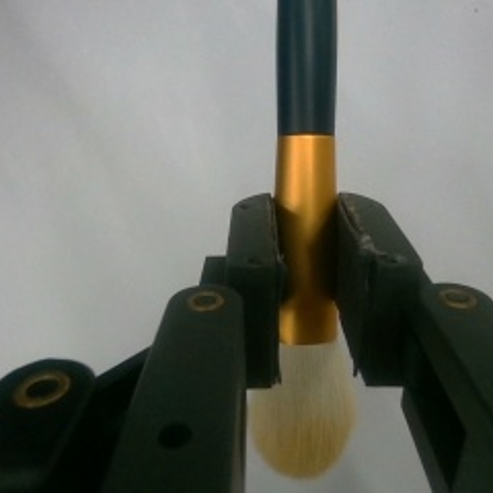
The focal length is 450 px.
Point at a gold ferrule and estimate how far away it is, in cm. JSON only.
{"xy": [305, 194], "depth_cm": 8.5}
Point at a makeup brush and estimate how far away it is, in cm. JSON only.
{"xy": [300, 413], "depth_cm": 9.1}
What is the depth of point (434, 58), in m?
0.177
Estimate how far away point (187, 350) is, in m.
0.062
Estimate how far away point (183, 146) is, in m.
0.197
